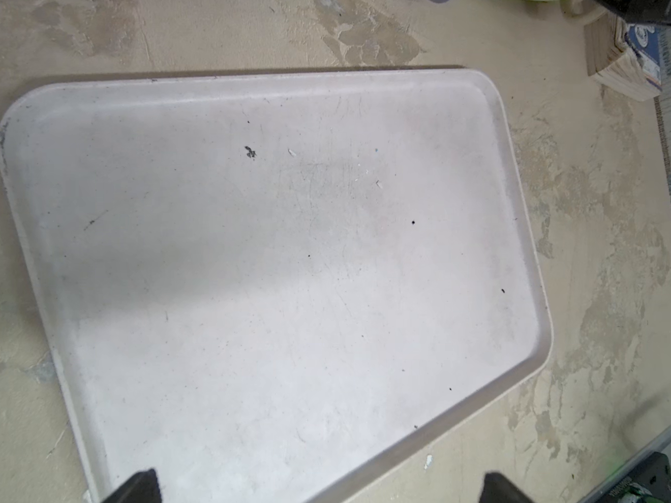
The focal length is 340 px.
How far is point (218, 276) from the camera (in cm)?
21.3
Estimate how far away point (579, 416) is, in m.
0.365
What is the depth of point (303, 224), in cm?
24.1
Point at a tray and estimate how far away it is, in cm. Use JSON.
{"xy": [9, 127], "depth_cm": 16.8}
